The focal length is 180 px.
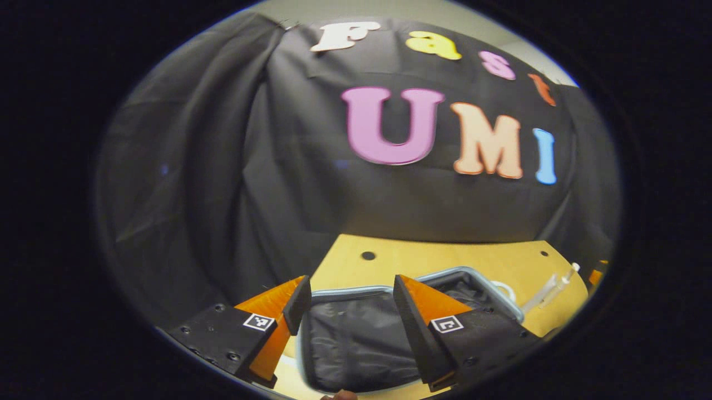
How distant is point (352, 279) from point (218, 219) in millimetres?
521

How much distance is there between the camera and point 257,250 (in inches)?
27.08

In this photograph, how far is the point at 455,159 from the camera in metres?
0.515

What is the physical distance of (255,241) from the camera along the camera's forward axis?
67.7cm

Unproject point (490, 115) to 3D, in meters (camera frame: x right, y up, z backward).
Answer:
(0.479, 0.350, -0.418)

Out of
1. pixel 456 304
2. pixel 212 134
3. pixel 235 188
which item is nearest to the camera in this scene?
pixel 456 304

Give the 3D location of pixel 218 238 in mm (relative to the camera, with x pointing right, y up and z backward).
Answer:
(-512, -149, -508)

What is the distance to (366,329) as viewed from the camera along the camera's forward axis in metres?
0.256

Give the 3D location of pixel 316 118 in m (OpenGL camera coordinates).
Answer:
(-0.136, 0.336, -0.550)

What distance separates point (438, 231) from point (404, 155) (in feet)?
1.168

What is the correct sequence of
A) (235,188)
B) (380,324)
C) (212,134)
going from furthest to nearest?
(235,188), (212,134), (380,324)

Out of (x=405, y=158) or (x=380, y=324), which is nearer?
(x=380, y=324)

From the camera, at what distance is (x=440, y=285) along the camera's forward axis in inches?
15.33

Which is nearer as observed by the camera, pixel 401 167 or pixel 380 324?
pixel 380 324

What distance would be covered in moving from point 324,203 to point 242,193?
1.119ft

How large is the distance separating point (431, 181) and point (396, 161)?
144 mm

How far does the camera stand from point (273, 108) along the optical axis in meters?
0.551

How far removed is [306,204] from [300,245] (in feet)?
0.782

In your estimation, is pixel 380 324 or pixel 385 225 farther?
pixel 385 225

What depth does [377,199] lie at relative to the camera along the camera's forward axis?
634 millimetres

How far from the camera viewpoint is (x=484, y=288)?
31.4 centimetres

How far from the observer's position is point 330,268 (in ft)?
1.664

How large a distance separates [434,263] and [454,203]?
25.5 cm
